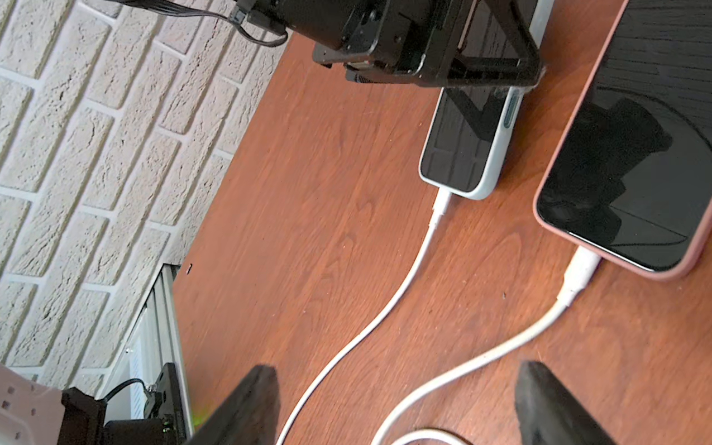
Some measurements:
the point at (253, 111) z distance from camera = 657 millimeters
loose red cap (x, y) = no loose red cap visible
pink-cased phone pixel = (683, 103)
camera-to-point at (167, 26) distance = 557 millimeters
